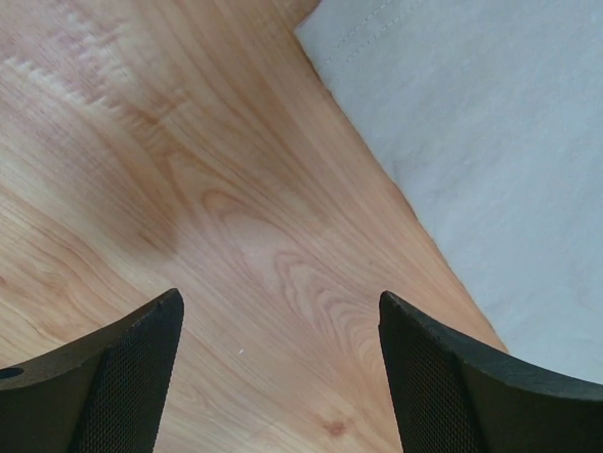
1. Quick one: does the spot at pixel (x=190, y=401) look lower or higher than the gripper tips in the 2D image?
lower
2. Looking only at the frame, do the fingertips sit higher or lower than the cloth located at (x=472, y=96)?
lower
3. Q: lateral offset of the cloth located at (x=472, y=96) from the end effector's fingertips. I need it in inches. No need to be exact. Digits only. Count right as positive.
3
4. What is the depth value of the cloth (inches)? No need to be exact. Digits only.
6
